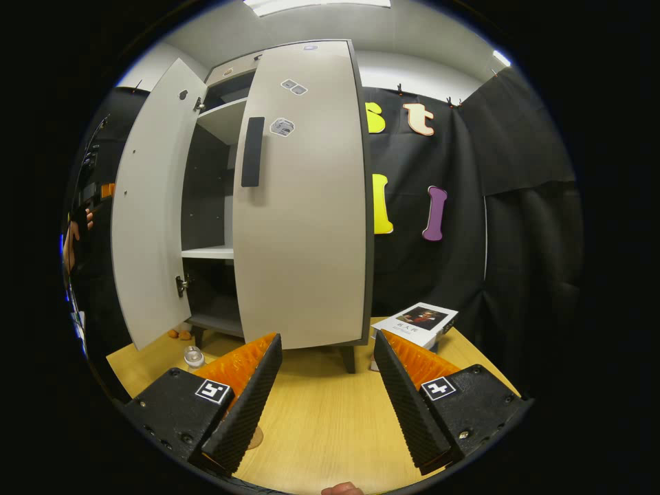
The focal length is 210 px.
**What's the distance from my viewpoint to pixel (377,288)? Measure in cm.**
84.0 cm.

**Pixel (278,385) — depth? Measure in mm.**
317 mm.

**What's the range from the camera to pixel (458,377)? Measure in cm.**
6.3 cm.

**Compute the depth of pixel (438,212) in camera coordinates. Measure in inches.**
32.4 in.

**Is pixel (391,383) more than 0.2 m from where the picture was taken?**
No.

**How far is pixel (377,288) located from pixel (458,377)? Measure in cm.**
79.8 cm.

